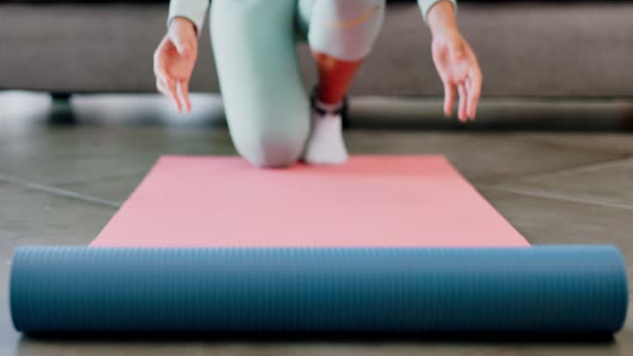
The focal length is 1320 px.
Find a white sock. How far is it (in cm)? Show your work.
Position in the image: (325, 136)
Edges: (325, 164), (326, 105)
Span in the image = sqrt((326 - 325)^2 + (164 - 105)^2) = 59 px
Real span ≈ 11.6 cm
Depth = focal length * real span / span in the image = 1320 * 11.6 / 59 = 259.5 cm
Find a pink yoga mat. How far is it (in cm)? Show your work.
Position in the image: (305, 205)
Edges: (122, 205), (493, 208)
Span in the image = sqrt((493 - 122)^2 + (208 - 205)^2) = 371 px
Real span ≈ 61.6 cm
Depth = focal length * real span / span in the image = 1320 * 61.6 / 371 = 219.2 cm
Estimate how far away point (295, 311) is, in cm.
165.2
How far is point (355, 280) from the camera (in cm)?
165.3
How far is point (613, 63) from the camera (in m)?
2.997
